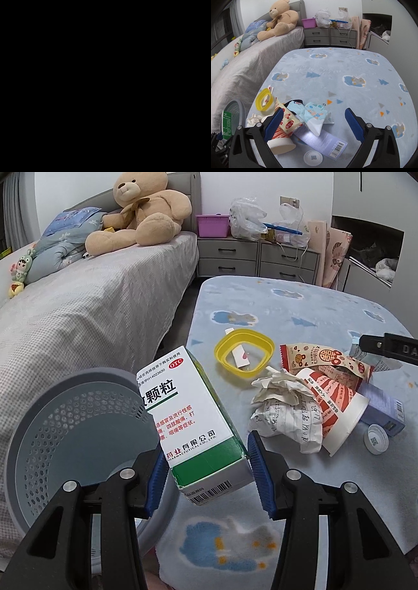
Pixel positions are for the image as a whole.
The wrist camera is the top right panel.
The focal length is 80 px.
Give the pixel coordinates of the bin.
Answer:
(235,111)

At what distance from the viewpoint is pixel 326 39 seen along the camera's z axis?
1210 millimetres

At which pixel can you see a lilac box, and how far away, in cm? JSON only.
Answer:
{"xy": [322, 143], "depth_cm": 12.2}

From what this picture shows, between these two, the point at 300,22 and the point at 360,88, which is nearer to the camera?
the point at 360,88

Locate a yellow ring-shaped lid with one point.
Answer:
[264,102]

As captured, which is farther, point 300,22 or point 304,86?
point 300,22

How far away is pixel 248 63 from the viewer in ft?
1.328

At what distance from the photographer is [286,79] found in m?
0.295

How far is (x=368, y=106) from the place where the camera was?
18.8 cm

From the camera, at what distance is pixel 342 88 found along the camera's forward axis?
0.792 feet

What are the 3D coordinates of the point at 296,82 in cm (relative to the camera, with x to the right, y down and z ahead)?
(-6.4, -1.6, 28.0)

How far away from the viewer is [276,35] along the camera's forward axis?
2.560 ft

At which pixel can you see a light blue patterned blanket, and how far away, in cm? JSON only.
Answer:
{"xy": [340, 77], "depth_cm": 27.3}

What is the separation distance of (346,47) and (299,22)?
3.306 ft

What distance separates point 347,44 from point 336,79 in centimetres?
127.6

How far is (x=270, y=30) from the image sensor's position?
888mm

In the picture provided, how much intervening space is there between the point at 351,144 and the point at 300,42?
4.369 ft

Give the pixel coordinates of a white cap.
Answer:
(313, 157)

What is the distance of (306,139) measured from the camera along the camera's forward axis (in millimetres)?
130

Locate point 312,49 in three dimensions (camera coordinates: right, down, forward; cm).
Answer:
(-1.5, -23.8, 46.2)

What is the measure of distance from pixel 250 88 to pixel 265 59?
0.275m

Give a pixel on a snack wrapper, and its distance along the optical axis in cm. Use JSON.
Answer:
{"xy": [287, 120], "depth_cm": 12.6}

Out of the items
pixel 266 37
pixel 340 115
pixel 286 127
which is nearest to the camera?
pixel 286 127
